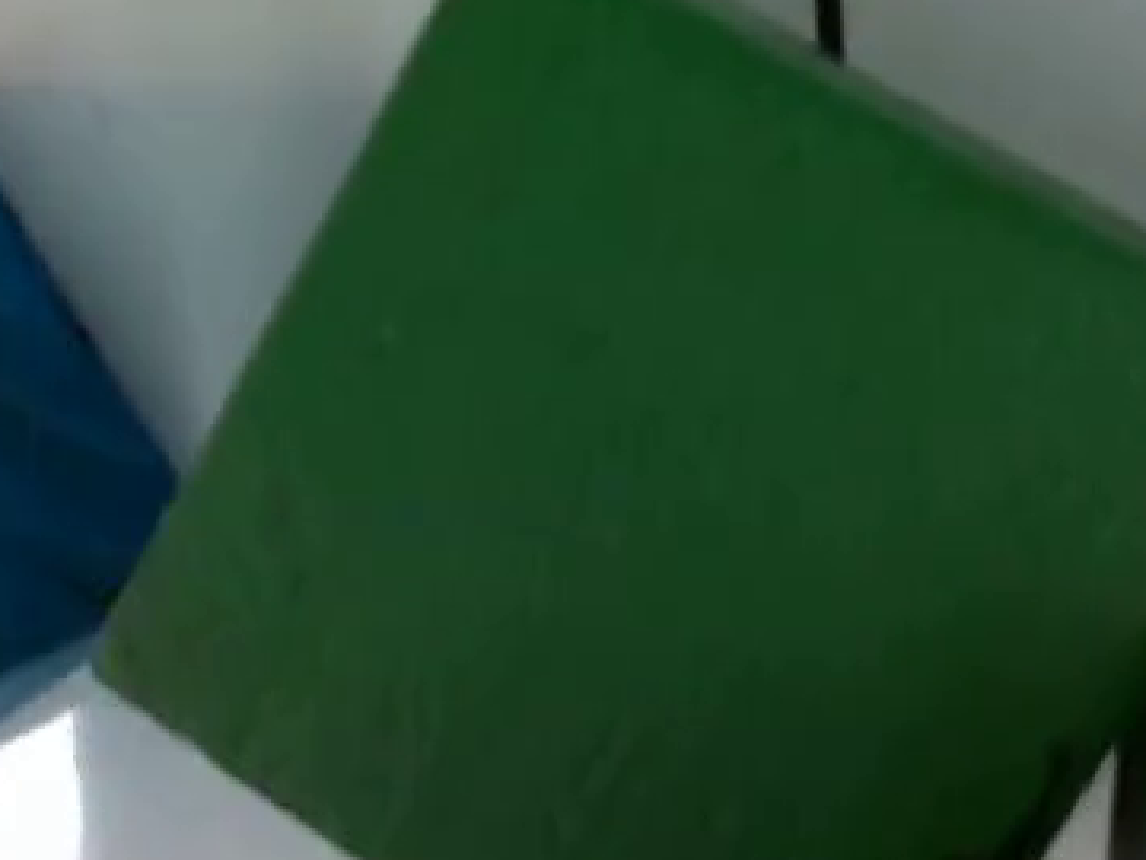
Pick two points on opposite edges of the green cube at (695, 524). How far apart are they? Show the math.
Physical span ≈ 4.6 cm
Endpoints: (285, 301), (1105, 747)
Span in pixels = √((1105 - 285)² + (747 - 301)²) = 933 px
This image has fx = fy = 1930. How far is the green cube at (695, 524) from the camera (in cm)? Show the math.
Distance from the camera = focal length × physical span / span in pixels = 1930 × 4.6 / 933 = 9.5 cm
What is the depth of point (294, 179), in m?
0.17
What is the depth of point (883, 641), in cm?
9.3
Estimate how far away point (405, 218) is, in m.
0.10
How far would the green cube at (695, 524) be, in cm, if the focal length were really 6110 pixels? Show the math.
Distance from the camera = focal length × physical span / span in pixels = 6110 × 4.6 / 933 = 30.1 cm
